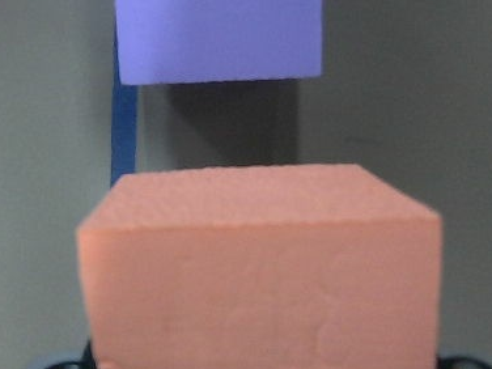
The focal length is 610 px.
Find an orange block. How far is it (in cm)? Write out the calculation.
Location: (263, 298)
Endpoints: (90, 323), (436, 323)
Span in pixels = 436 - 90 = 346 px
Actual span ≈ 5.8 cm
Distance = focal length * actual span / span in pixels = 610 * 5.8 / 346 = 10.2 cm
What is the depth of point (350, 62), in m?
0.237
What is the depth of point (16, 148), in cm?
24.6
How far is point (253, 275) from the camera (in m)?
0.100
